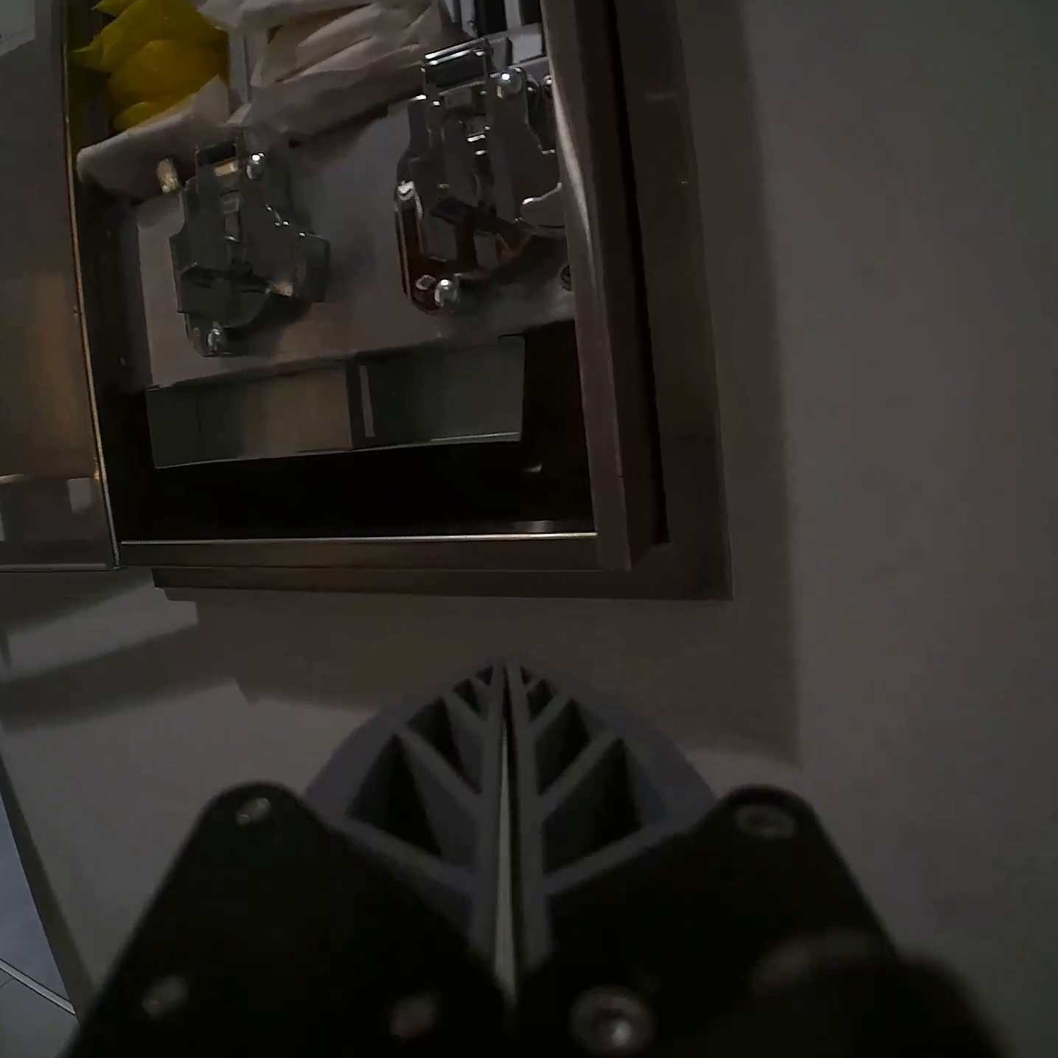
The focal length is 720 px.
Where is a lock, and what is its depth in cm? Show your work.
Pixel: (476, 181)
Edge pixels: (464, 44), (485, 285)
Size in pixels = sqrt((485 - 464)**2 + (285 - 44)**2) = 242 px
Physical size ~ 9.5 cm
Depth = focal length * physical size / size in pixels = 720 * 9.5 / 242 = 28.3 cm
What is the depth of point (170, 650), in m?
0.444
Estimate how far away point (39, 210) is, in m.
0.385
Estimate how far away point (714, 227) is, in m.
0.280
